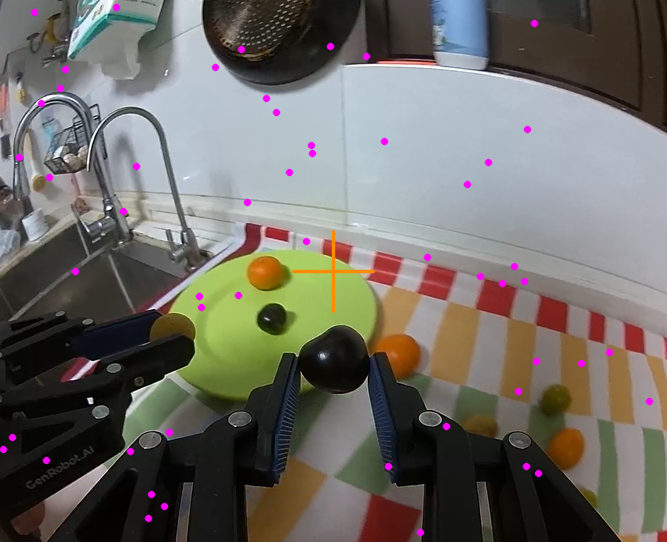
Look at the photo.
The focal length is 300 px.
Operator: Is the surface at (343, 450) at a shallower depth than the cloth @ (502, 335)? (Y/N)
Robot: Y
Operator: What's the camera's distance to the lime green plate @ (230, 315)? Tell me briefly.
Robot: Roughly 31.1 centimeters from the viewpoint.
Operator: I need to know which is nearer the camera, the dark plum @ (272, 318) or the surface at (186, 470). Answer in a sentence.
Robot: It looks like the surface at (186, 470) is nearer.
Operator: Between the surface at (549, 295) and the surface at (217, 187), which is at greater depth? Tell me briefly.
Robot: Farther: the surface at (217, 187)
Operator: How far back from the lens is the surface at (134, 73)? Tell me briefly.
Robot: Around 36.0 centimeters.
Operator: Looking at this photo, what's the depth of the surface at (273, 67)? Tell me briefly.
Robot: 28.6 centimeters.
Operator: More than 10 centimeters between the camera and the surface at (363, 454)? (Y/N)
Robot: Y
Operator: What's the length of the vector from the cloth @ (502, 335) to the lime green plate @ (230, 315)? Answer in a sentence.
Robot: I get 28.7 centimeters.
